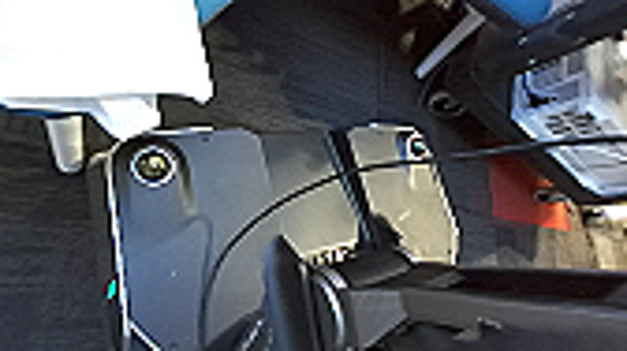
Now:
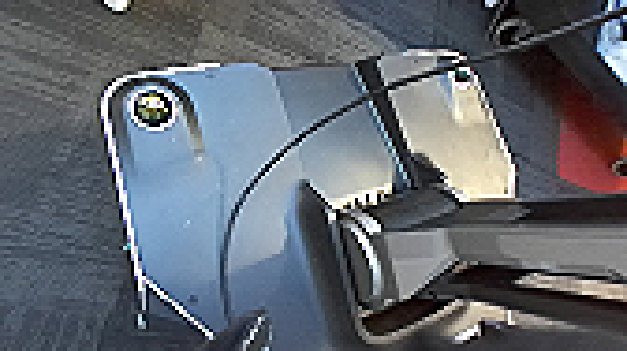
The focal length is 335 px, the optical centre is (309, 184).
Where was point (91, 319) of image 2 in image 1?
out of view
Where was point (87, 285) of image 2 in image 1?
out of view
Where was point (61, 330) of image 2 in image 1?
out of view
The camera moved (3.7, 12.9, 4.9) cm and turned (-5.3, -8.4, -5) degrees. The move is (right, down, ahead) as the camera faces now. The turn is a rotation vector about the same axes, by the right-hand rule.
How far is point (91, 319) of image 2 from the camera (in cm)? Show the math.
Same point in image 1: out of view, so can't triangulate
Depth ~ 61.0 cm
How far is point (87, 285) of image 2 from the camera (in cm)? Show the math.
Same point in image 1: out of view, so can't triangulate
Depth ~ 61.3 cm
